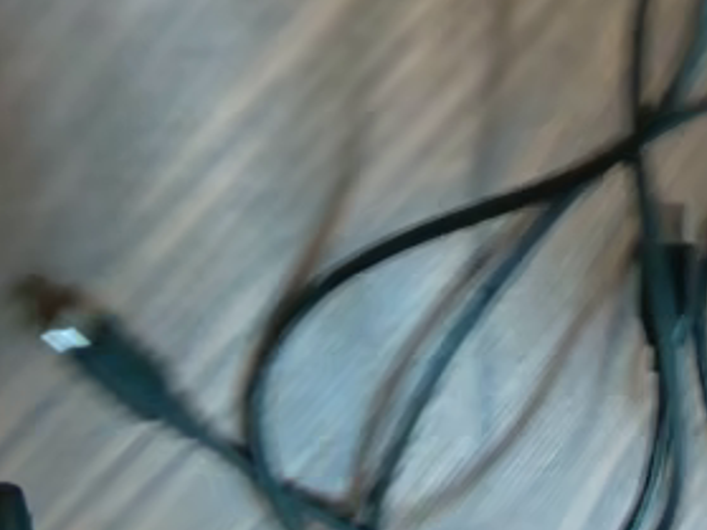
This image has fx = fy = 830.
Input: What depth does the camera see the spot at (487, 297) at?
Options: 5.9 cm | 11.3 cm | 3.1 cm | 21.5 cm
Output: 21.5 cm
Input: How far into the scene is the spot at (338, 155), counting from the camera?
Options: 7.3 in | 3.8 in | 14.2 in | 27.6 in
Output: 7.3 in
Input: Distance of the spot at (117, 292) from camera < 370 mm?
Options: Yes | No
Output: Yes
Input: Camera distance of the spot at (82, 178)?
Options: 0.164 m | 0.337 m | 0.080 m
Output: 0.164 m
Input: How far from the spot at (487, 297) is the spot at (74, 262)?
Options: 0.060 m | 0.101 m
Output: 0.101 m
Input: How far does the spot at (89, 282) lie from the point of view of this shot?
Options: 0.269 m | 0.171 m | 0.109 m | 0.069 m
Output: 0.171 m
